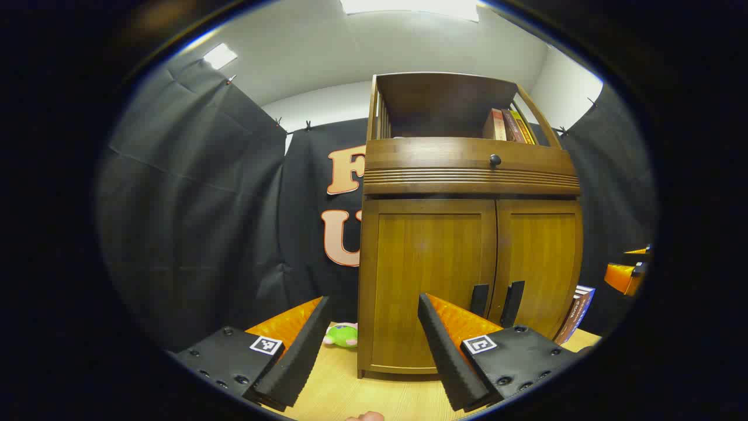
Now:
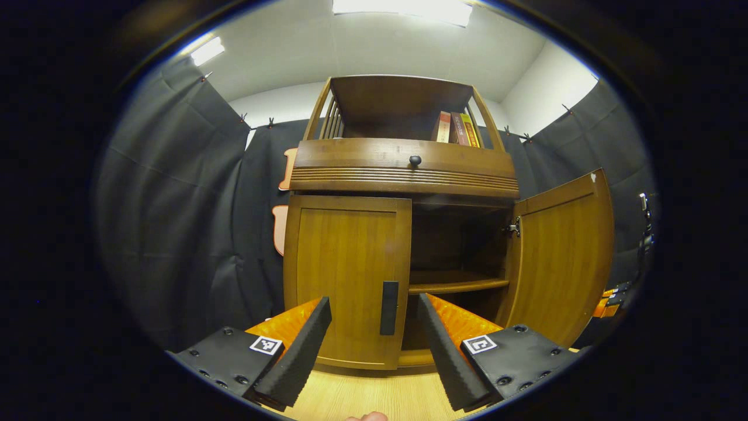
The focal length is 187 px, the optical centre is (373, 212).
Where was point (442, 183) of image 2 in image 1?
[519, 183]
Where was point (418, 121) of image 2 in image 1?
[467, 119]
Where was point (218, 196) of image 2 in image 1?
[261, 202]
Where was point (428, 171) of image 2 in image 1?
[505, 170]
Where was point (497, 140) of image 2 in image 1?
[552, 136]
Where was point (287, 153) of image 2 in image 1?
[332, 156]
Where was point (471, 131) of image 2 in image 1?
[523, 128]
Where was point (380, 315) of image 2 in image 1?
hidden
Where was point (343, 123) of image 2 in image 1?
[390, 122]
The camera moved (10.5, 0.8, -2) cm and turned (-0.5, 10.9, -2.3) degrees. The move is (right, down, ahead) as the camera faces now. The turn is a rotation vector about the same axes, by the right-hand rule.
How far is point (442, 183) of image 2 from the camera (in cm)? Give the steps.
Same point in image 1: (519, 183)
Lens distortion: too large to triangulate
Depth by eye ≈ 38.9 cm
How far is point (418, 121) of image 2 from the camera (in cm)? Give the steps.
Same point in image 1: (467, 119)
Lens distortion: too large to triangulate
Depth by eye ≈ 84.6 cm
